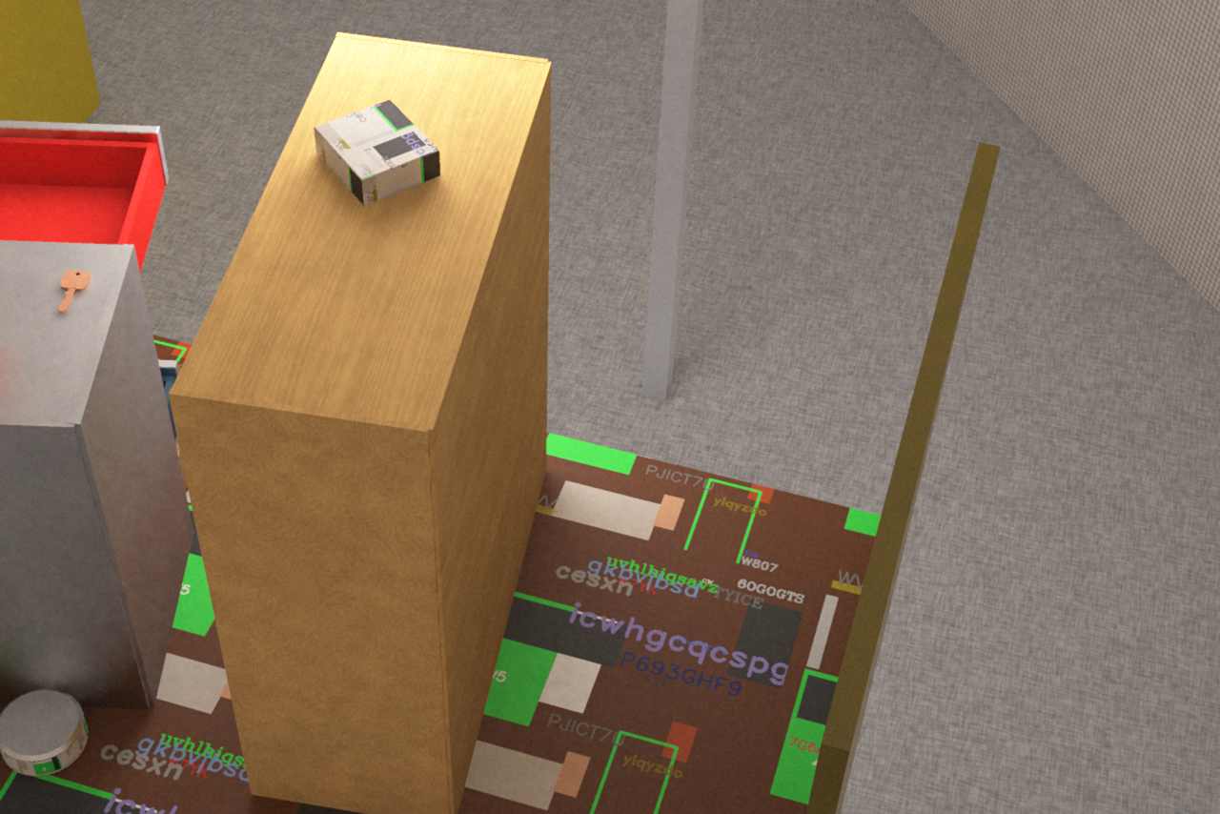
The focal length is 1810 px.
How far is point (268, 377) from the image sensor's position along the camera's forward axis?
1.39m

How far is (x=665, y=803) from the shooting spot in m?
1.80

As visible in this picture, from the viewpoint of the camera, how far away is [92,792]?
1786 millimetres

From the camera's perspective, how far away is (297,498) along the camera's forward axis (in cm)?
144.1

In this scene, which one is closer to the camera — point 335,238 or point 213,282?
point 335,238

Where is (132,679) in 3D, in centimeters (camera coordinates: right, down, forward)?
(-47.7, 27.2, 181.5)

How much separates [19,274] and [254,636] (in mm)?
407

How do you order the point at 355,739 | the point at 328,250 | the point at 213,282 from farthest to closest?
the point at 213,282 > the point at 355,739 > the point at 328,250

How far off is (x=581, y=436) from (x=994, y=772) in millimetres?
899

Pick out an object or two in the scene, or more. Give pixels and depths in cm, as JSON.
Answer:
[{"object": "can", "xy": [42, 732], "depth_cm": 179.0}]

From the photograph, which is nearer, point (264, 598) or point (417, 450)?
point (417, 450)

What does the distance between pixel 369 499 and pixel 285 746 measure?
1.304ft

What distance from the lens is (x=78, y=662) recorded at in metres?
1.80

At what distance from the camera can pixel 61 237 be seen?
6.002 feet

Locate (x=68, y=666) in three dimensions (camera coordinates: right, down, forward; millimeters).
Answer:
(-538, 258, 1802)

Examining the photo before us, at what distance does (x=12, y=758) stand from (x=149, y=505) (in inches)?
10.93

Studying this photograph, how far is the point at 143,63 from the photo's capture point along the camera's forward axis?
3800 mm

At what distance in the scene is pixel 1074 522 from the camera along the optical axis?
301.6 centimetres
